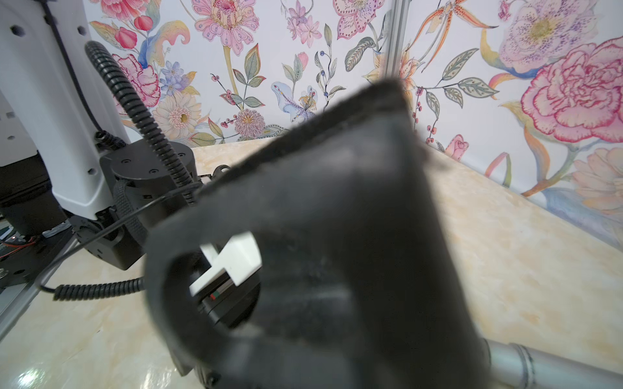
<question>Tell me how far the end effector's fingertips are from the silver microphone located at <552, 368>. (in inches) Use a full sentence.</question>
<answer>The silver microphone located at <552, 368> lies roughly 8.2 inches from the fingertips.</answer>
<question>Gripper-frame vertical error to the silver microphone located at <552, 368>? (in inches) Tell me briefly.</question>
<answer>Go 3.8 inches down.</answer>
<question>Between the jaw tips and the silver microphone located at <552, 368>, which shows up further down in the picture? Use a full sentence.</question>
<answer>In the picture, the silver microphone located at <552, 368> appears further down.</answer>
